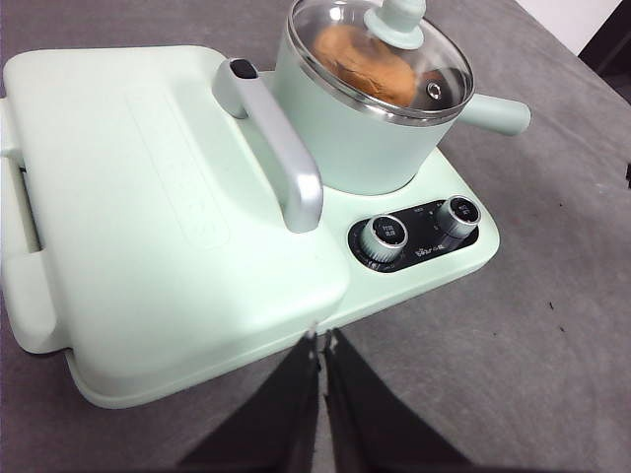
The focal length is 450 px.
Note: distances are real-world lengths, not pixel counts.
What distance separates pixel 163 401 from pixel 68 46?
37.7cm

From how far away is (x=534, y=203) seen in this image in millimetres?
547

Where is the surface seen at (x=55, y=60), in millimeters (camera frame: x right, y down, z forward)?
(-190, -126, 319)

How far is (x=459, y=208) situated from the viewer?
15.09 inches

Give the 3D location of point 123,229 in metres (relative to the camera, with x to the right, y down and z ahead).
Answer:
(-0.114, -0.004, 0.258)

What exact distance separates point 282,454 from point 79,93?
315mm

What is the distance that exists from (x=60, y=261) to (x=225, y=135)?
141mm

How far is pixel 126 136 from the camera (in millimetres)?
298

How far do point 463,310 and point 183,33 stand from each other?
0.441m

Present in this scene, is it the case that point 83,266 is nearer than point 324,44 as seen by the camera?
Yes

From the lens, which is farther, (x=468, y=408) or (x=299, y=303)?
(x=468, y=408)

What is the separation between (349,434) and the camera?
0.080 meters

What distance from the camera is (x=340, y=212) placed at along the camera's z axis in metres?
0.361

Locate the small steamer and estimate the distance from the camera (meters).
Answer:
[367,128], 0.322 meters

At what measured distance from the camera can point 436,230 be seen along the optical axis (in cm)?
37.9

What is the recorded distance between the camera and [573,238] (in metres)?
0.528

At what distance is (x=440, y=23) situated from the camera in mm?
766

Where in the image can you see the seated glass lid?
(381, 54)

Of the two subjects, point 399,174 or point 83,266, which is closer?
point 83,266
